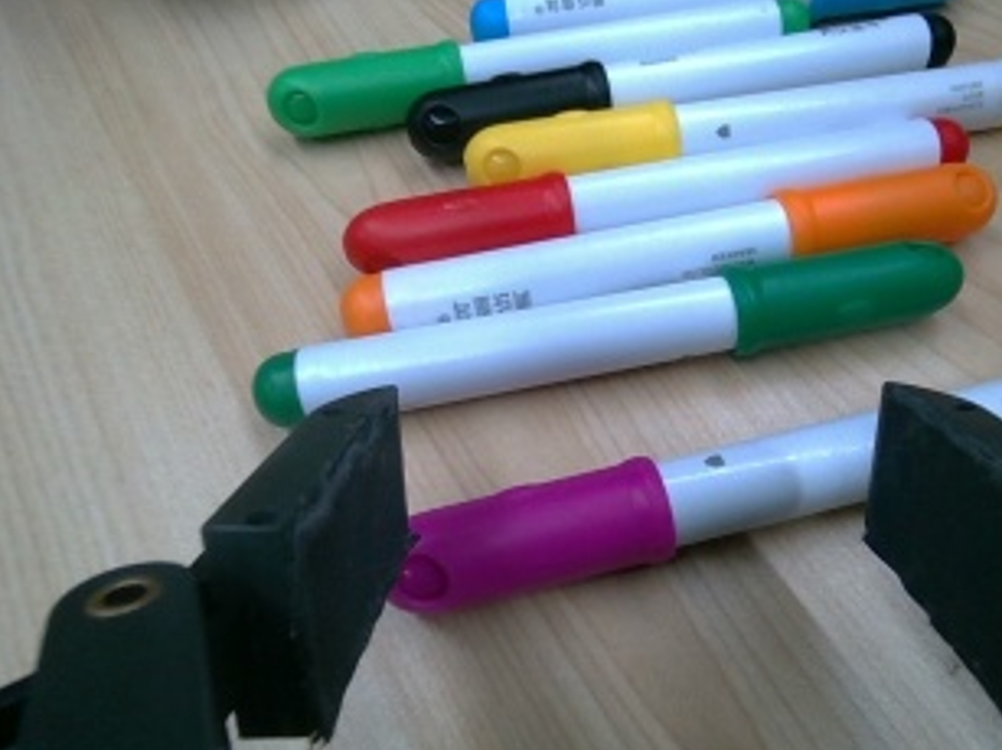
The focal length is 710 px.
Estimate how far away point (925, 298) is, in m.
0.13
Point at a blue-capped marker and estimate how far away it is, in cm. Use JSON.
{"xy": [507, 24], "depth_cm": 18.0}
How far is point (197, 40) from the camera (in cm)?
20.0
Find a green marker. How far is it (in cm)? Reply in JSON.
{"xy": [350, 92], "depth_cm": 16.6}
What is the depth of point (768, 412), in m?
0.14
